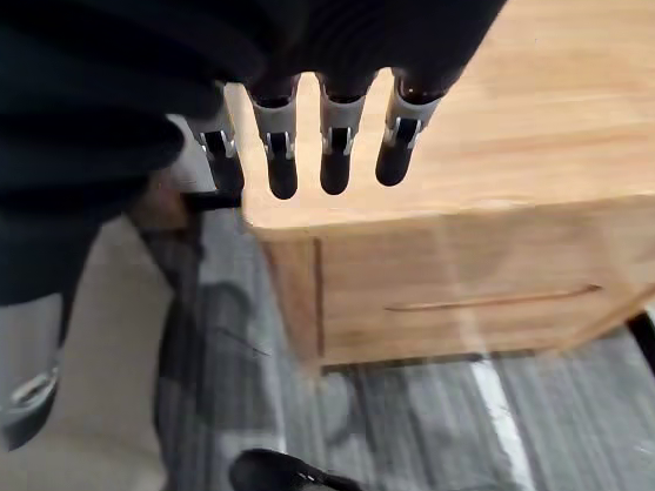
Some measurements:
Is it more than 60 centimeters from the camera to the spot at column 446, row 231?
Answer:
no
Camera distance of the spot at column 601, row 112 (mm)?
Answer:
297 millimeters
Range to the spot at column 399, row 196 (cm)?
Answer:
26.7 centimeters
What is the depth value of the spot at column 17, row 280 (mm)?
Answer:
69 millimeters
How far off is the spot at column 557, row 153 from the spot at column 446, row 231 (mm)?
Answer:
92 millimeters
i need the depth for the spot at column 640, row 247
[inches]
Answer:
13.2 inches
